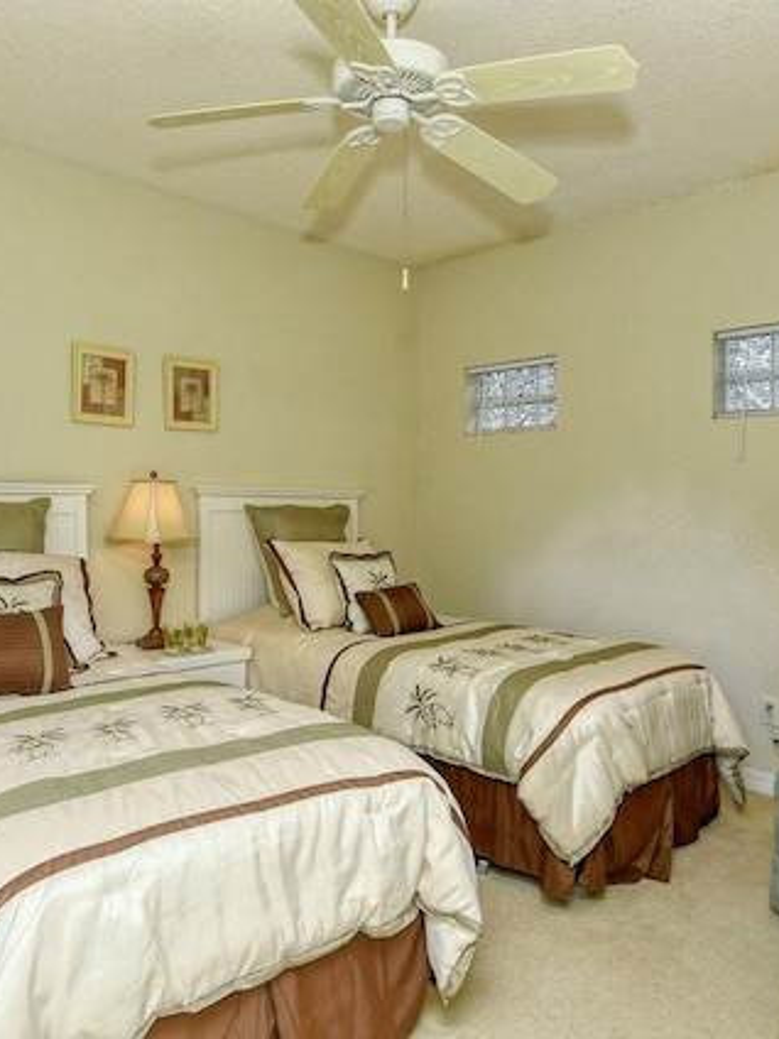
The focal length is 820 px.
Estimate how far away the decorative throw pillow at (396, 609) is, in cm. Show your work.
Opposite edges: (354, 594), (438, 626)
Real span ≈ 38.8 cm
Span in pixels = √((438 - 354)² + (626 - 594)²) = 90 px
Depth = focal length · real span / span in pixels = 820 · 38.8 / 90 = 353.5 cm
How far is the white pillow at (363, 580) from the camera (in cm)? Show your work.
Opposite edges: (365, 552), (365, 633)
Real span ≈ 36.6 cm
Span in pixels = 633 - 552 = 81 px
Depth = focal length · real span / span in pixels = 820 · 36.6 / 81 = 370.5 cm
